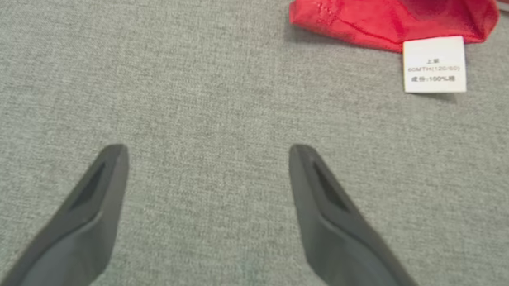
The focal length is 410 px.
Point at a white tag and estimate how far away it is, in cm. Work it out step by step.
Pixel: (433, 55)
Edge pixels: (403, 68), (464, 63)
Size in the image = √((464 − 403)² + (68 − 63)²) = 61 px
Physical size ≈ 2.7 cm
Distance = focal length × physical size / size in the image = 410 × 2.7 / 61 = 18.1 cm
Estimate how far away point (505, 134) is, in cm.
17.0
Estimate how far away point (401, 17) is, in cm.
19.3
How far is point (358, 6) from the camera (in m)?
0.191
